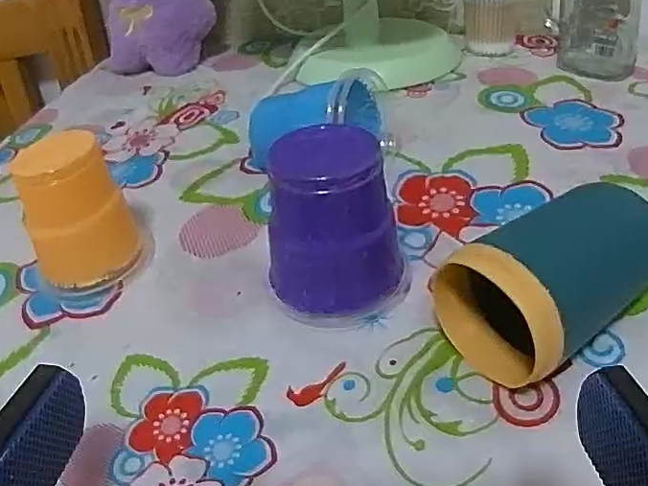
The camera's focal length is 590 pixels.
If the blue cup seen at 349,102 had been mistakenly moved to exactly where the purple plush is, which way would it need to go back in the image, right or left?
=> right
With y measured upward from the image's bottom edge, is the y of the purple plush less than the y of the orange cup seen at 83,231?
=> no
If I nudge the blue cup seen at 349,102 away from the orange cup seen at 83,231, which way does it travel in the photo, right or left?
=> right
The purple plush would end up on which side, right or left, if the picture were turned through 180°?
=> right
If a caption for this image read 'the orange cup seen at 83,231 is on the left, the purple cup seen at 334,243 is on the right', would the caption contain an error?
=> no
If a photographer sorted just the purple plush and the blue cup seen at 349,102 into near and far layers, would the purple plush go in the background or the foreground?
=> the background
